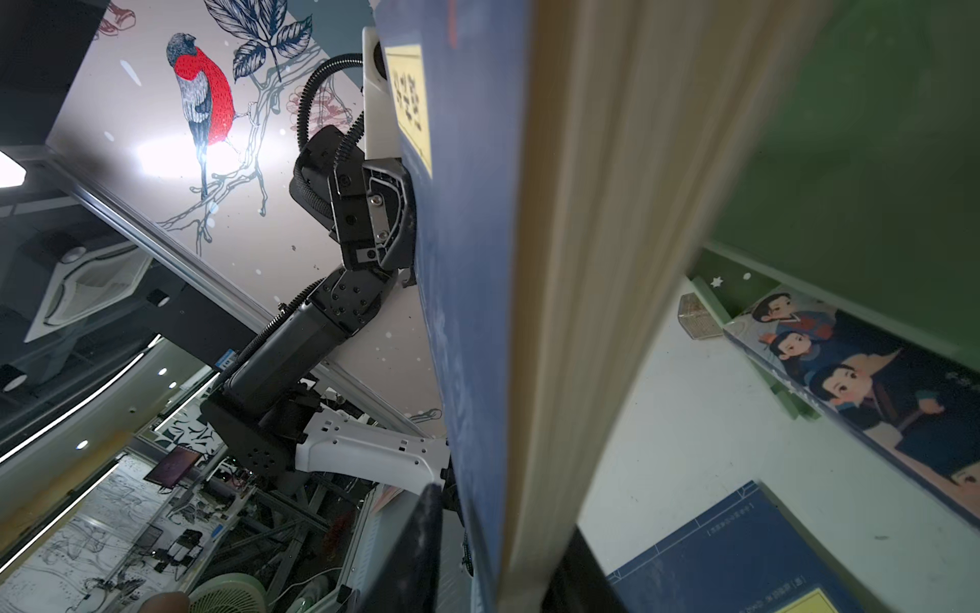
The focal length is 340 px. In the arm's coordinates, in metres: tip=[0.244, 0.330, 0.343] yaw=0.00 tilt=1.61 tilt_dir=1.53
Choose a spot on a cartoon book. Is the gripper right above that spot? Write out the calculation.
Cartoon book: pixel (852, 364)
Going straight down, the gripper lands: below the picture
Gap right in the picture ≈ 0.146 m
Gap up in the picture ≈ 0.108 m
Picture right, in the arm's axes = (cos(yaw), sin(yaw)) = (cos(0.00), sin(0.00)) = (1.000, 0.000)
Picture up, in the arm's axes = (-sin(yaw), cos(yaw)) = (0.000, 1.000)
Move = gap right · picture right + gap up · picture up = 0.146 · (1.000, 0.000) + 0.108 · (0.000, 1.000) = (0.146, 0.108) m
New position = tip + move = (0.244, 0.330) + (0.146, 0.108) = (0.390, 0.438) m
Distance to move = √(0.146² + 0.108²) = 0.182 m
Lined up (within 0.02 m)? 0.182 ≥ 0.02, so no
